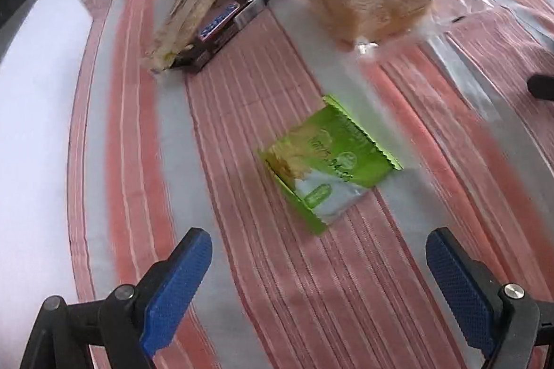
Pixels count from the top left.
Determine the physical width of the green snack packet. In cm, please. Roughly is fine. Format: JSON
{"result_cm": 5}
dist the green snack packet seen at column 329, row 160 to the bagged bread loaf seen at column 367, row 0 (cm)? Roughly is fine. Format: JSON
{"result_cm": 10}
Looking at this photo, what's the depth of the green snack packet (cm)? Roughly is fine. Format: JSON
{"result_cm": 15}
